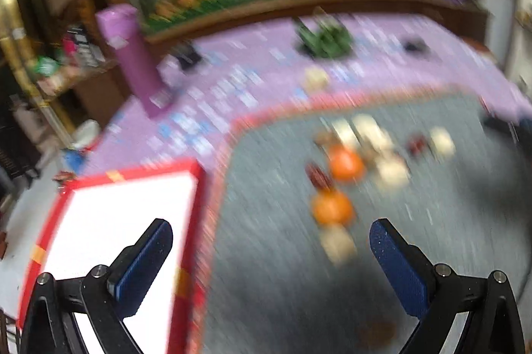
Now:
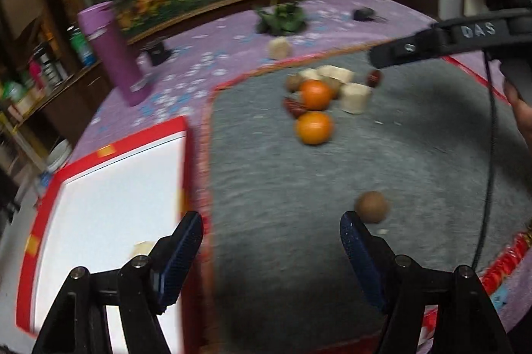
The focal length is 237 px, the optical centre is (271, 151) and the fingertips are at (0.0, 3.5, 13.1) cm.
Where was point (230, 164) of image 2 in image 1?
[238, 233]
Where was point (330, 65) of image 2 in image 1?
[369, 117]
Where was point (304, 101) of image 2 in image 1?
[329, 173]
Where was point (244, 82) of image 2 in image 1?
[271, 124]
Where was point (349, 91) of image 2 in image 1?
[384, 165]
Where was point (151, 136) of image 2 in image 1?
[161, 172]
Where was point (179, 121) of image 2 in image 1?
[192, 164]
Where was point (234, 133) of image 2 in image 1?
[248, 195]
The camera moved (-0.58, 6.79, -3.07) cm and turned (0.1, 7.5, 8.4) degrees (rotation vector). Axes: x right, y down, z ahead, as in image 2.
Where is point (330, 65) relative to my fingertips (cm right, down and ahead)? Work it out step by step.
Match in image 1: (369, 117)
Lens distortion: too large to triangulate
Estimated depth ~ 29.4 cm
Right of the camera ~ 7.9 cm
Down from the camera ~ -11.5 cm
From the fingertips = (right, down, depth) - fingertips = (7.9, -11.5, 29.4) - (0.0, 3.5, 13.1) = (7.9, -15.0, 16.3) cm
Between the fingers? no
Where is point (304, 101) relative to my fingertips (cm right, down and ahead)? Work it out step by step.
Match in image 1: (329, 173)
Lens distortion: small
Without the rotation = (329, 173) rotated by (-0.1, -7.5, -8.4) degrees = (300, 167)
Disparity in y = 167 - 101 = 66 px
Pixels from centre = 167 - 151 = 16 px
Depth = (focal length * move down - pixels from centre * move ahead) / disparity = (237 * 6.79 - 16 * (-3.07)) / 66 = (1609.23 - (-49.12)) / 66 = 1658.35 / 66 = 25.1 cm
Right of the camera = (x - centre x) * depth / focal length = (304 - 271) * 25.1 / 237 = 3.5 cm
Down from the camera = (y - centre y) * depth / focal length = (101 - 151) * 25.1 / 237 = -5.3 cm
From the fingertips = (right, down, depth) - fingertips = (3.5, -5.3, 25.1) - (0.0, 3.5, 13.1) = (3.5, -8.8, 12.0) cm
Between the fingers? no
